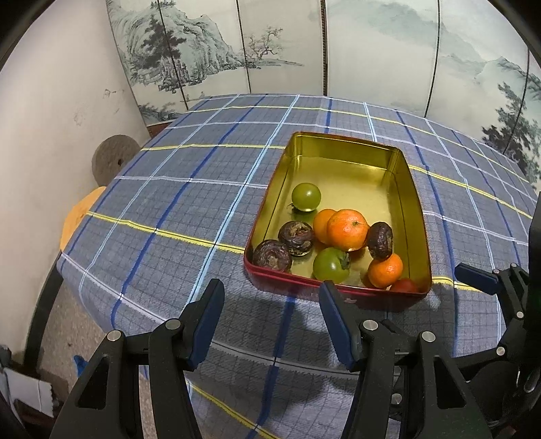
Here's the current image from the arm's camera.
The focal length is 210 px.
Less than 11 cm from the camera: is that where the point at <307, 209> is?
no

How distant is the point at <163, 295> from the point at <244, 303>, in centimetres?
Somewhere around 9.8 cm.

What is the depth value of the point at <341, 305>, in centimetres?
Around 8.7 cm.

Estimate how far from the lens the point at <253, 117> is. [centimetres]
It's 47.4 cm away.

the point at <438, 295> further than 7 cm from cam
yes

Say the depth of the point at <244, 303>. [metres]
I'd say 0.198 m.

